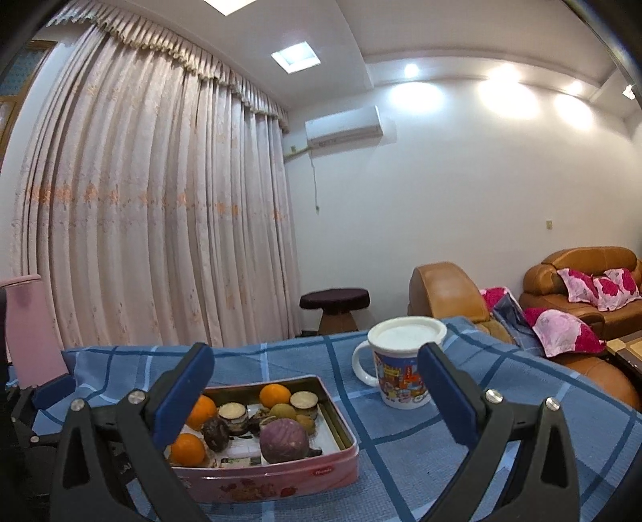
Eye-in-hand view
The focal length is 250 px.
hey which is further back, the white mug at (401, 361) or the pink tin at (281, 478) The white mug.
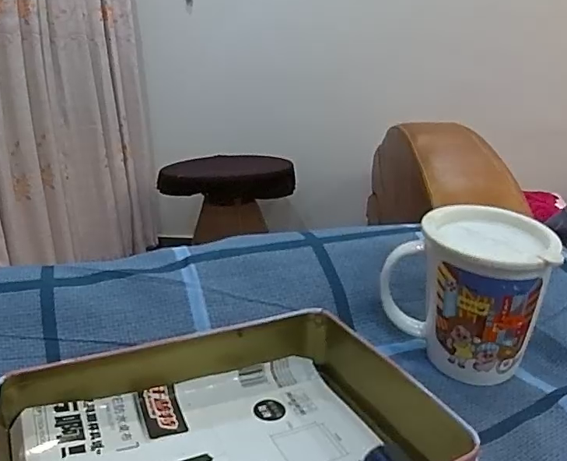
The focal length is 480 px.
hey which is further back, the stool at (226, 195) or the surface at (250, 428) The stool at (226, 195).
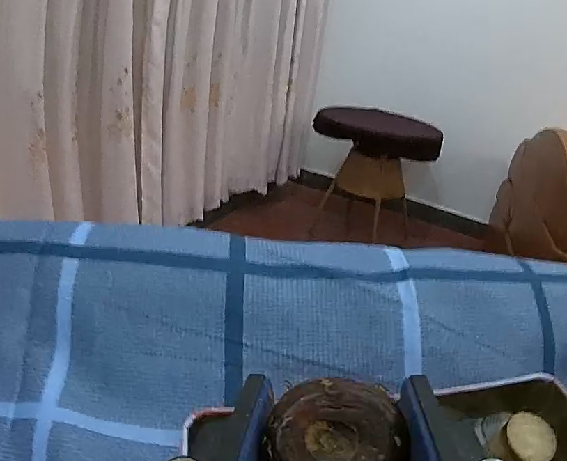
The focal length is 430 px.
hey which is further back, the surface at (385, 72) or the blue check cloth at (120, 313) The surface at (385, 72).
